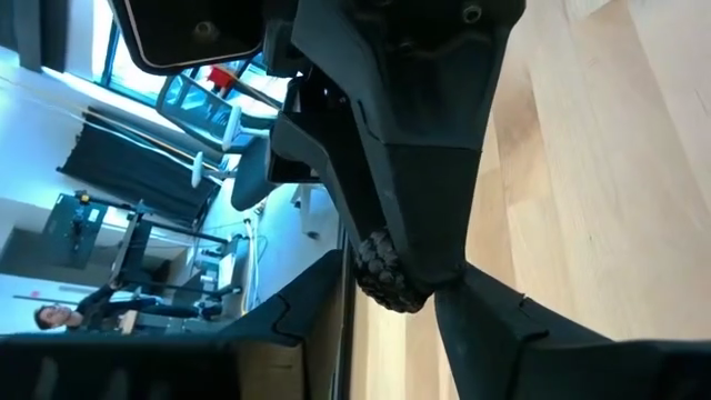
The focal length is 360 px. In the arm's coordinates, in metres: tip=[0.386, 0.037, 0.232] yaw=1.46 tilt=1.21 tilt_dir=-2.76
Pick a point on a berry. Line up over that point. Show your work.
Berry: pixel (390, 272)
Going straight down, the gripper lands at: (659, 363)
Error right in the picture ≈ 0.016 m (measured parallel to the ground, though from here the point appears left of the landing spot)
Error up in the picture ≈ -0.011 m (measured parallel to the ground, though from here the point appears above the landing spot)
Picture right, in the arm's axes = (cos(yaw), sin(yaw)) = (cos(1.46), sin(1.46)) = (0.111, 0.994)
Picture up, in the arm's axes = (-sin(yaw), cos(yaw)) = (-0.994, 0.111)
Move = error right · picture right + error up · picture up = 0.016 · (0.111, 0.994) + (-0.011) · (-0.994, 0.111) = (0.013, 0.015) m
Target = tip + move = (0.386, 0.037) + (0.013, 0.015) = (0.399, 0.052) m
Distance to move = √(0.013² + 0.015²) = 0.01985 m
Lined up to begin with (within 0.02 m)? 0.01985 < 0.02, so yes
